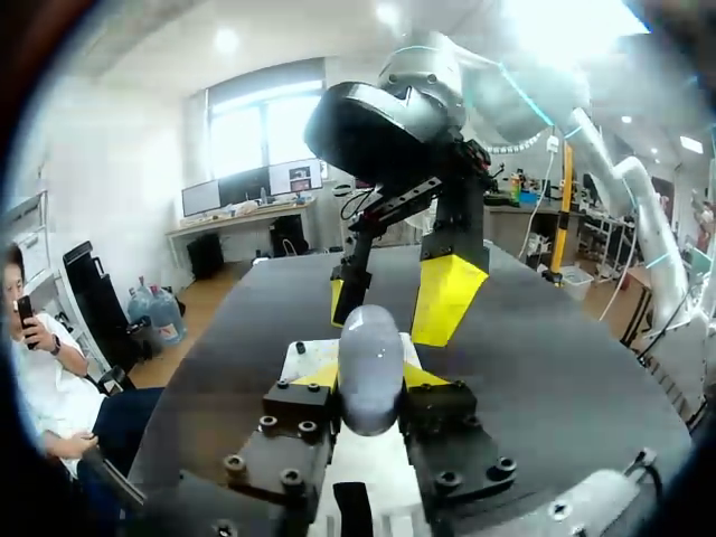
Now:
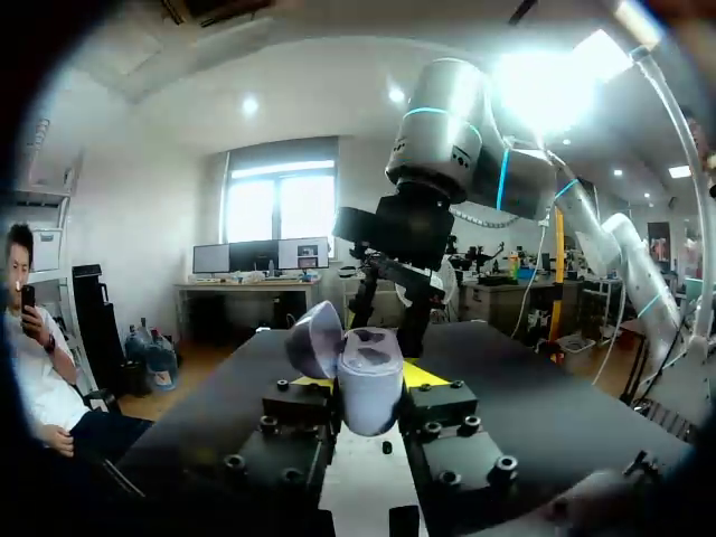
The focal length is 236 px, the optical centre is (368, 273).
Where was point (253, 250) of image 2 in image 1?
[243, 180]
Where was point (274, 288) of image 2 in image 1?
[268, 215]
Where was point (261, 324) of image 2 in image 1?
[258, 255]
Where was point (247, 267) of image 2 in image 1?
[239, 199]
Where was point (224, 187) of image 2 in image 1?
[206, 124]
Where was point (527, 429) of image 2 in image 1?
[546, 367]
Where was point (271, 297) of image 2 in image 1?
[266, 224]
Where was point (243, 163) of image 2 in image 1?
[224, 96]
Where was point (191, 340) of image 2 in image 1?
[191, 283]
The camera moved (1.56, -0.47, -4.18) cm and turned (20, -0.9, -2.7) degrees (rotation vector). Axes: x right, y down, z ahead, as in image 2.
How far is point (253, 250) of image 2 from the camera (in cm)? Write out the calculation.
In image 1: (243, 180)
Lens distortion: too large to triangulate
Depth by eye ≈ 239.3 cm
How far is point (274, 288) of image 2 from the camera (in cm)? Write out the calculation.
In image 1: (268, 215)
Lens distortion: too large to triangulate
Depth by eye ≈ 196.3 cm
